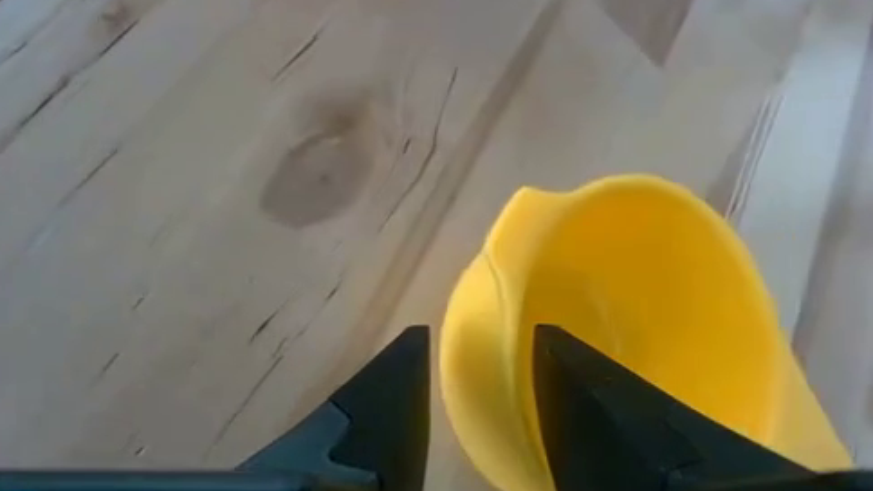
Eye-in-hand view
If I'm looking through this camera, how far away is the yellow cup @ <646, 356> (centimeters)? 14.0
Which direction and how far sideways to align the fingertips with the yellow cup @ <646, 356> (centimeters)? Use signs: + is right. +4.0
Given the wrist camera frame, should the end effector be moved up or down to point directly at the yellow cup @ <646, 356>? down
